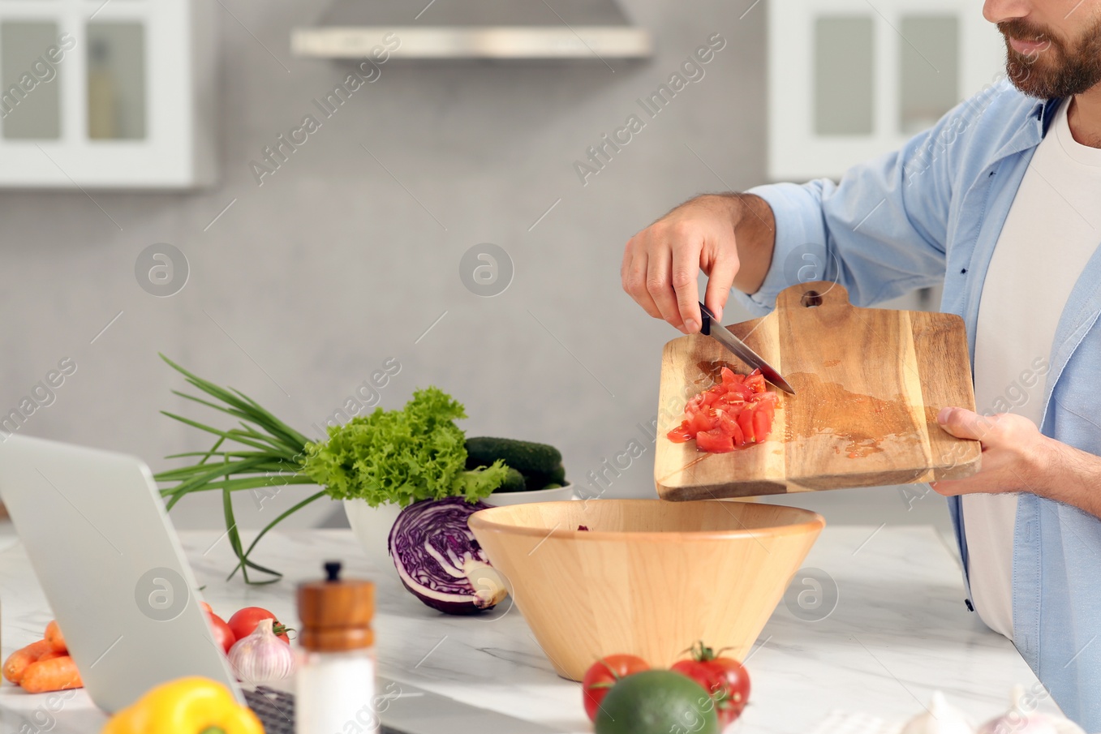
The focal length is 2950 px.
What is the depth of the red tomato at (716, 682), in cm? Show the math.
Edge pixels: (687, 650), (741, 712)
Physical size: about 5.4 cm
Size in the image = sqrt((741 - 687)^2 + (712 - 650)^2) = 82 px
Distance from the camera = focal length * physical size / size in the image = 2950 * 5.4 / 82 = 194.3 cm
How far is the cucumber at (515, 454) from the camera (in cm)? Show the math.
Edge pixels: (465, 465), (562, 465)
Physical size: about 7.8 cm
Size in the image = 562 - 465 = 97 px
Distance from the camera = focal length * physical size / size in the image = 2950 * 7.8 / 97 = 237.2 cm
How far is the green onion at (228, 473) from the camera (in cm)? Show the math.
Edge pixels: (160, 356), (277, 580)
Physical size: about 21.1 cm
Size in the image = sqrt((277 - 160)^2 + (580 - 356)^2) = 253 px
Distance from the camera = focal length * physical size / size in the image = 2950 * 21.1 / 253 = 246.0 cm
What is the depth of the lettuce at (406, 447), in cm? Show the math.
Edge pixels: (307, 474), (464, 406)
Physical size: about 13.4 cm
Size in the image = sqrt((464 - 307)^2 + (474 - 406)^2) = 171 px
Distance from the camera = focal length * physical size / size in the image = 2950 * 13.4 / 171 = 231.2 cm
